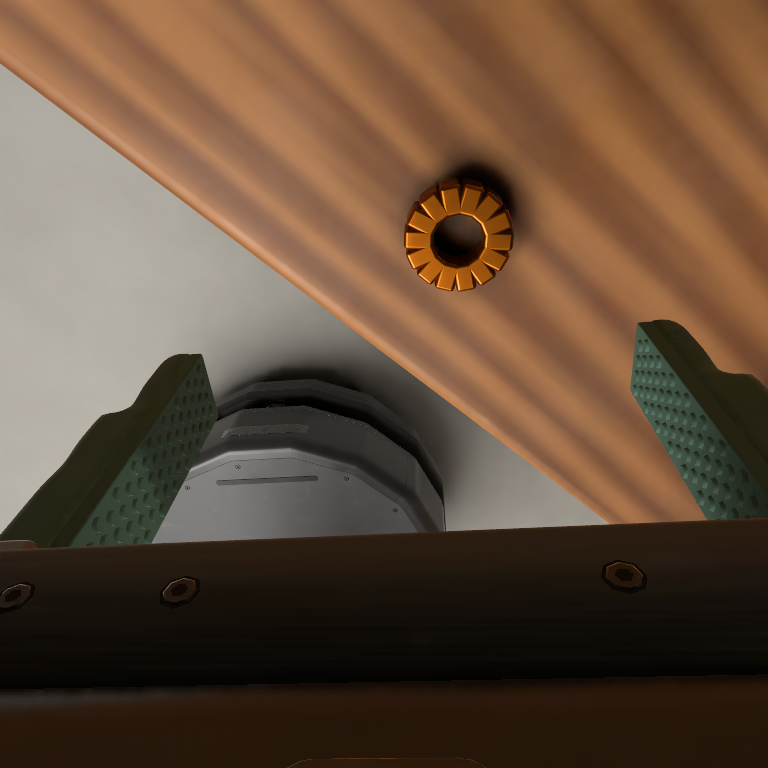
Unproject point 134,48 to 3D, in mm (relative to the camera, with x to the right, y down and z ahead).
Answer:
(-85, -114, 211)

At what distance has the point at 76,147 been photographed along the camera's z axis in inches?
39.15

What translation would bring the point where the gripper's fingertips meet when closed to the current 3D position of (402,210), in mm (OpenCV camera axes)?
(-1, -62, 70)

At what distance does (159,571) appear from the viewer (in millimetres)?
76

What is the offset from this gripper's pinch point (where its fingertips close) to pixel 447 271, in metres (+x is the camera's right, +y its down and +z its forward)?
(0.015, -0.039, 0.068)

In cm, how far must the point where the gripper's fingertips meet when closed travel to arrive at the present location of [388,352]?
10.2

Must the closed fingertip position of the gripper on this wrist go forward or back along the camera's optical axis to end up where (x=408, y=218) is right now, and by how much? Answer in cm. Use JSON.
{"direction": "forward", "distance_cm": 6.0}

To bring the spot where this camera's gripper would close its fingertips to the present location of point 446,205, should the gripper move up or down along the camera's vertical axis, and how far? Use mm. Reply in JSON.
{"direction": "up", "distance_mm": 60}

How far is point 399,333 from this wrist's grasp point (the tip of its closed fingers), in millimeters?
97

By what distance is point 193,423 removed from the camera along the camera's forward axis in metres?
0.155

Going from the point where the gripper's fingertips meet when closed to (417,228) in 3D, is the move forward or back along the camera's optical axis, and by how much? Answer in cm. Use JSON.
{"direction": "forward", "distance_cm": 6.1}

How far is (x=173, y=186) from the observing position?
0.234 m

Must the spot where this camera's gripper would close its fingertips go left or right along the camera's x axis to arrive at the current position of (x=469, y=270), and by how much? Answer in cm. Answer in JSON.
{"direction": "right", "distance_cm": 2.4}

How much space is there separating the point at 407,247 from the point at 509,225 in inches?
1.47

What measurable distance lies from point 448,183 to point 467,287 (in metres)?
0.039

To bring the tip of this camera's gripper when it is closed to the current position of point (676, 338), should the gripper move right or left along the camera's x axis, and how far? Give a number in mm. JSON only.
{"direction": "right", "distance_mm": 59}

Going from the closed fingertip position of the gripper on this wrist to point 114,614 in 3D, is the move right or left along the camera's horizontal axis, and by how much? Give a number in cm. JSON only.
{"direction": "left", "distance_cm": 3.9}

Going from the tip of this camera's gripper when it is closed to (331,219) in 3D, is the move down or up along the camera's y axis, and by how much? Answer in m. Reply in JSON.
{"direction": "up", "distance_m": 0.059}

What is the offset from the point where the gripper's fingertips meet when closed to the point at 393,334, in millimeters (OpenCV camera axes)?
(-4, -17, 95)

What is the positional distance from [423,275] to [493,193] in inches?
1.51
